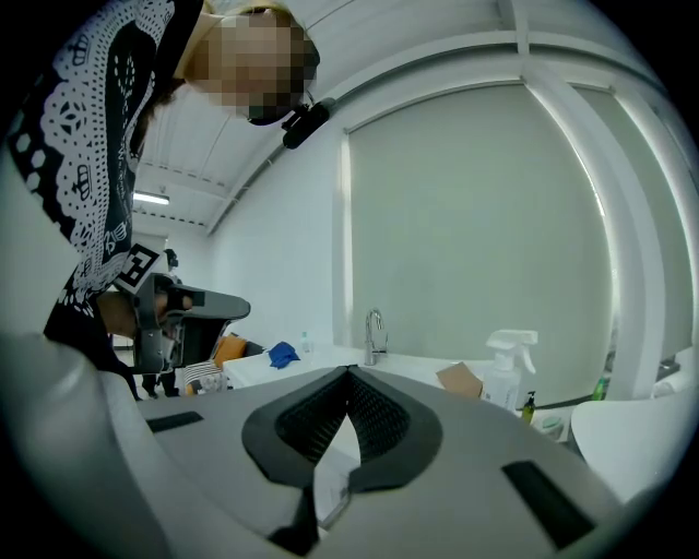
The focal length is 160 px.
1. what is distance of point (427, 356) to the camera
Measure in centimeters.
75.8 cm
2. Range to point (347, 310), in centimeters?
102.5 cm
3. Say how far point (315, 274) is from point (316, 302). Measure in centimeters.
17.8 cm
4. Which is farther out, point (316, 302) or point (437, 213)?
point (316, 302)
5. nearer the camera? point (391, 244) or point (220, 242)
point (391, 244)
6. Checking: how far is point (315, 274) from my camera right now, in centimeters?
100.5 cm
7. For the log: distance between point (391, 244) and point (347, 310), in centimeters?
48.7 cm
